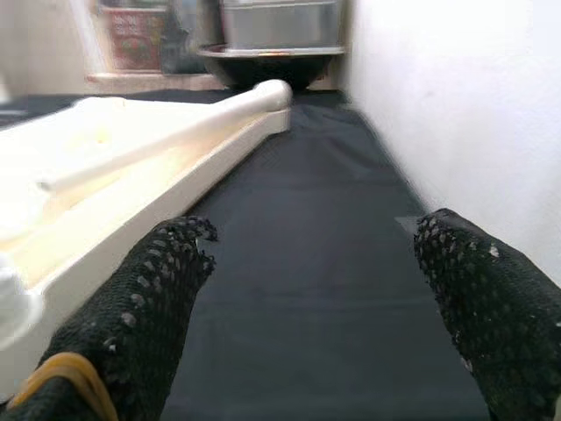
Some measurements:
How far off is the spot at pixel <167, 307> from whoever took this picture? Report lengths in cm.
about 7.1 cm
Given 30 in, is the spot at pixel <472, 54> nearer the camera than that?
yes
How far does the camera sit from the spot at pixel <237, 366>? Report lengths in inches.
about 8.0 in
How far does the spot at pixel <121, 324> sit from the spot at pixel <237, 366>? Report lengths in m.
about 0.162 m
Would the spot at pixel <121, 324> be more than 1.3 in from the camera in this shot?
yes
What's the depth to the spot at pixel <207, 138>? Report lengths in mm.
about 456 mm
